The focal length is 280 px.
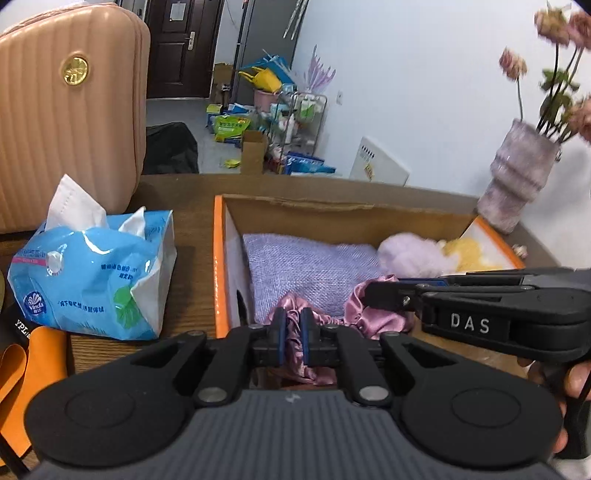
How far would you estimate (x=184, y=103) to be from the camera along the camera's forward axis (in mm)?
3378

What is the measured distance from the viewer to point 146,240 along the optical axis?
173mm

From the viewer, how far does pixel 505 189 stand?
0.441m

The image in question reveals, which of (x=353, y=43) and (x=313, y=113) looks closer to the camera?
(x=353, y=43)

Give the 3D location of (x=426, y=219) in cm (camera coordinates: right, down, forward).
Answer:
(15.1, -3.0, 29.1)

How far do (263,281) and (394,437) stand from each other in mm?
170

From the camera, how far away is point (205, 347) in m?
0.085

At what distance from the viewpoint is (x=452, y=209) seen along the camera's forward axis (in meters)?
0.484

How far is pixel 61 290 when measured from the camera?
13.8cm

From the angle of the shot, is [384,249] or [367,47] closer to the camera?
[384,249]

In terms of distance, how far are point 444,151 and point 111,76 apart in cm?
102.3

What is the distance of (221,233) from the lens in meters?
0.180

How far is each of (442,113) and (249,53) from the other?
82.92 inches

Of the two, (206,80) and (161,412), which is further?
(206,80)

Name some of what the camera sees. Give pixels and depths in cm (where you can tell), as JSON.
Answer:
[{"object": "pink satin gathered cloth", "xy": [296, 332]}, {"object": "orange-edged cardboard box", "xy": [220, 259], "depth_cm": 16.1}, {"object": "lilac knitted cloth", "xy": [307, 266], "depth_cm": 22.0}]

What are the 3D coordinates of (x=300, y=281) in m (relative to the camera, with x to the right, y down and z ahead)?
(0.004, 0.027, 0.209)

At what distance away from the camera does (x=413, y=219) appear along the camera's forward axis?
285 mm

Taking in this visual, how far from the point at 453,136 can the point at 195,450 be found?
1.066m
